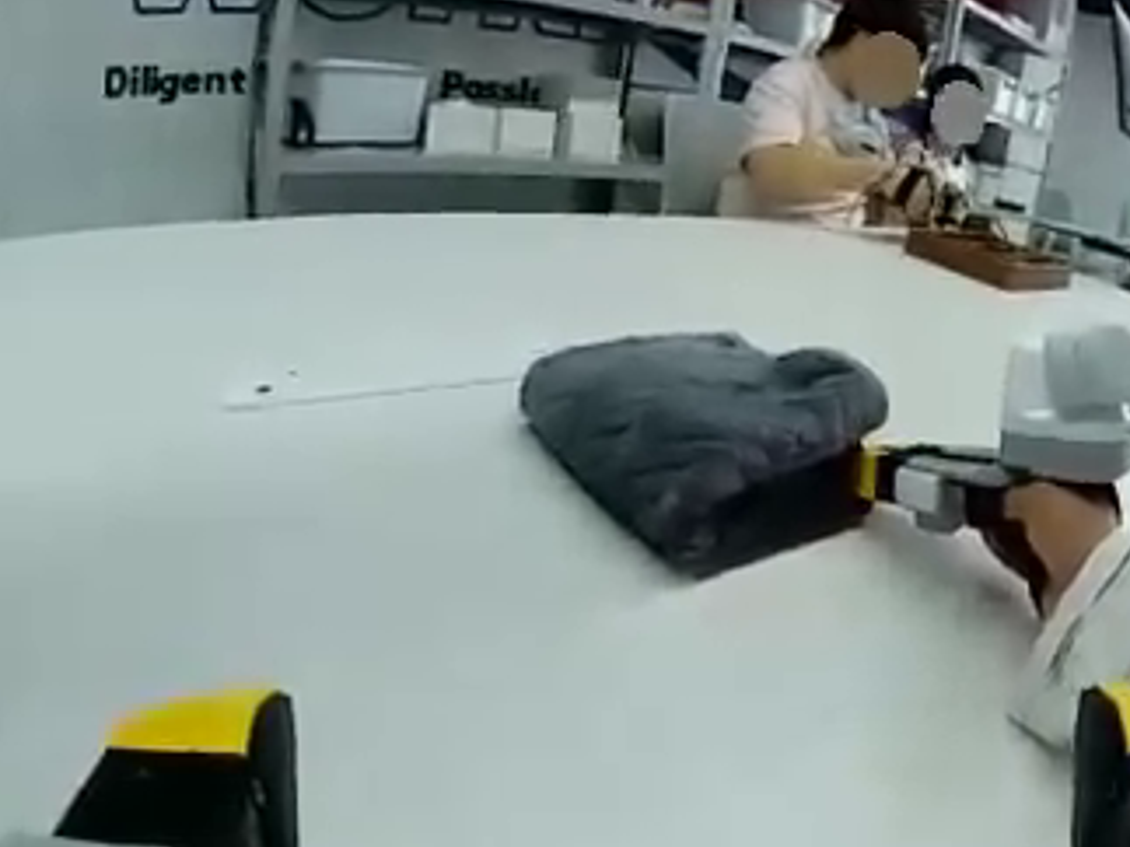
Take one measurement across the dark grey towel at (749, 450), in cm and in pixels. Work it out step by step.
Actual span: about 16.9 cm
Edge pixels: (557, 460), (854, 446)
Span in the image = sqrt((854 - 557)^2 + (460 - 446)^2) = 297 px
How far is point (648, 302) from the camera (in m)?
0.786
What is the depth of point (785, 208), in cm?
157.8
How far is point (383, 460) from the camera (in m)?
0.406
